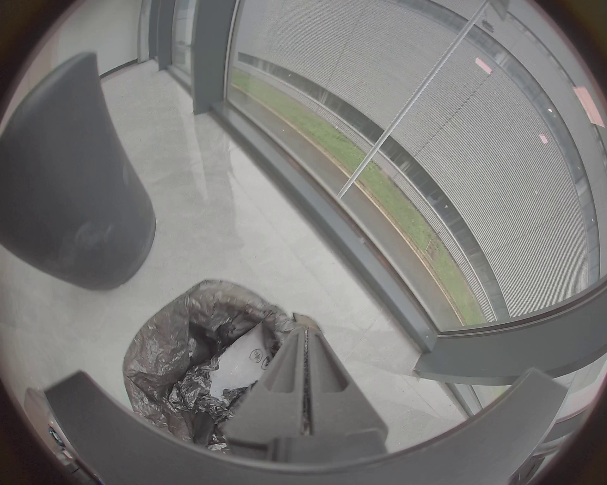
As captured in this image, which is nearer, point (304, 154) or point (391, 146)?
point (391, 146)

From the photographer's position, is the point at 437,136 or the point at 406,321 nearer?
the point at 437,136

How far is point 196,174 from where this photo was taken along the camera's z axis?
0.473m

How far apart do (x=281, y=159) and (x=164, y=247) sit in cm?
46.1

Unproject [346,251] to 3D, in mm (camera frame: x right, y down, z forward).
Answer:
(134, 23, 494)

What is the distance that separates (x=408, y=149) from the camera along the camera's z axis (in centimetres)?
30.1

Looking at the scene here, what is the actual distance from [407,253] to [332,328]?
1.025 ft

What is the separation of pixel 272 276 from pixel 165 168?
0.542 m

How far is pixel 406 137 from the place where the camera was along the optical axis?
0.949ft

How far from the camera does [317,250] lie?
495 mm

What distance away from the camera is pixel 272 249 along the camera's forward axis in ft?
1.492

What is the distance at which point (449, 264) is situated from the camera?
35.5 cm

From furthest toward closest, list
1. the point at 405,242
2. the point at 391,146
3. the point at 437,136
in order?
the point at 405,242, the point at 391,146, the point at 437,136

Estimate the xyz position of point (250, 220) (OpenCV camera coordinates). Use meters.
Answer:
(-0.152, -0.067, 0.468)

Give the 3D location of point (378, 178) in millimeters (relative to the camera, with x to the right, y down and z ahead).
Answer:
(202, -173, 394)

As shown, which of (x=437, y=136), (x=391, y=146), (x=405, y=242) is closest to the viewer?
(x=437, y=136)

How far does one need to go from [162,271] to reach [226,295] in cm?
33.8

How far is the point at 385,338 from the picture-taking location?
444mm

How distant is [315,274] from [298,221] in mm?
172

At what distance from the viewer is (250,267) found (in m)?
0.416

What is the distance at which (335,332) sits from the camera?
0.413m

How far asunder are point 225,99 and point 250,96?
0.232 m

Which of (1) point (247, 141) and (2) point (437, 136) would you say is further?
(1) point (247, 141)
